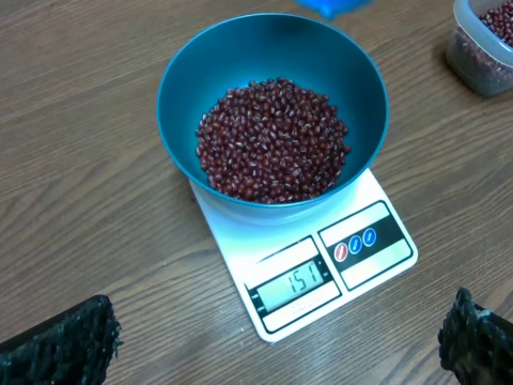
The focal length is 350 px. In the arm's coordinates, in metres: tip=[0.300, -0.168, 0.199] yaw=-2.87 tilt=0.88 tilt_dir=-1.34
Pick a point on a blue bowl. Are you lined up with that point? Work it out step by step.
Blue bowl: pixel (258, 47)
Spot straight below the gripper: (274, 337)
Offset right in the picture ~ -0.020 m
Offset up in the picture ~ 0.230 m
Picture right, in the arm's axes = (cos(yaw), sin(yaw)) = (cos(-2.87), sin(-2.87)) = (-0.963, -0.268)
Picture up, in the arm's axes = (-sin(yaw), cos(yaw)) = (0.268, -0.963)
Move = offset right * picture right + offset up * picture up = -0.020 * (-0.963, -0.268) + 0.230 * (0.268, -0.963) = (0.081, -0.216) m
Goal = tip + move = (0.300, -0.168) + (0.081, -0.216) = (0.381, -0.384) m
Length of the move = sqrt(0.081**2 + (-0.216)**2) = 0.231 m
Lined up (within 0.02 m)? 0.231 >= 0.02, so no
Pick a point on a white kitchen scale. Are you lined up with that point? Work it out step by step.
White kitchen scale: pixel (308, 260)
Spot straight below the gripper: (274, 337)
Offset right in the picture ~ 0.027 m
Offset up in the picture ~ 0.060 m
Picture right, in the arm's axes = (cos(yaw), sin(yaw)) = (cos(-2.87), sin(-2.87)) = (-0.963, -0.268)
Picture up, in the arm's axes = (-sin(yaw), cos(yaw)) = (0.268, -0.963)
Move = offset right * picture right + offset up * picture up = 0.027 * (-0.963, -0.268) + 0.060 * (0.268, -0.963) = (-0.010, -0.065) m
Goal = tip + move = (0.300, -0.168) + (-0.010, -0.065) = (0.290, -0.233) m
Length of the move = sqrt((-0.010)**2 + (-0.065)**2) = 0.066 m
Lined up (within 0.02 m)? 0.066 >= 0.02, so no
